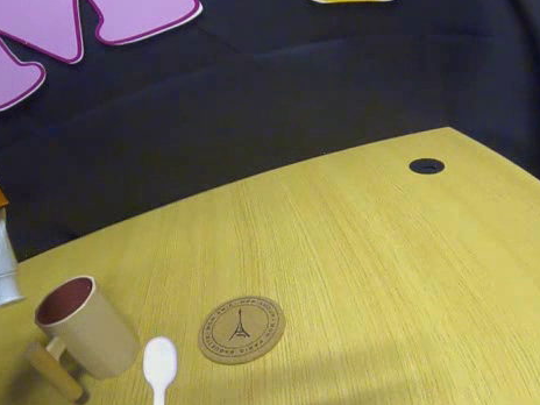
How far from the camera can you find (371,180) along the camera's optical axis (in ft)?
1.79

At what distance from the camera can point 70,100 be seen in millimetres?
481

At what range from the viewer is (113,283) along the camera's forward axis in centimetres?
47.8

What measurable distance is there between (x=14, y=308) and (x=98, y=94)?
1.412 ft

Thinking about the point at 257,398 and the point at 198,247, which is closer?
the point at 257,398

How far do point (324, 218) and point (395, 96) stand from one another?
0.30m

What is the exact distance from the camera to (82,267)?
1.774 ft

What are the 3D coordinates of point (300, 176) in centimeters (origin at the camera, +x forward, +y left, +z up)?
(60.7, -5.1, 4.9)

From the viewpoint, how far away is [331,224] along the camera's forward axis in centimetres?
47.6

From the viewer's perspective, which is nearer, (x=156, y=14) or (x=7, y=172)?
(x=156, y=14)

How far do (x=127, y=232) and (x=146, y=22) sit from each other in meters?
0.40

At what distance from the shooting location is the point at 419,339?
0.944 feet

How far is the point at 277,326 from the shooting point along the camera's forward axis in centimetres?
34.2

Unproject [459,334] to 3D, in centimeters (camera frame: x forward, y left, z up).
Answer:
(27.9, -17.4, -10.9)

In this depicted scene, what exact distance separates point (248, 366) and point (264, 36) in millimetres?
484

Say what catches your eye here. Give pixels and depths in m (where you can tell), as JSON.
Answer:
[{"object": "white toothbrush", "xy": [160, 397]}, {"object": "round brown coaster", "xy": [240, 329], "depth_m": 0.350}, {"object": "beige cup", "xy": [86, 325], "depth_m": 0.295}, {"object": "wooden desktop", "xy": [421, 333], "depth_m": 0.292}]

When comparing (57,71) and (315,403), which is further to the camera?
(57,71)

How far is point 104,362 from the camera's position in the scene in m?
0.31
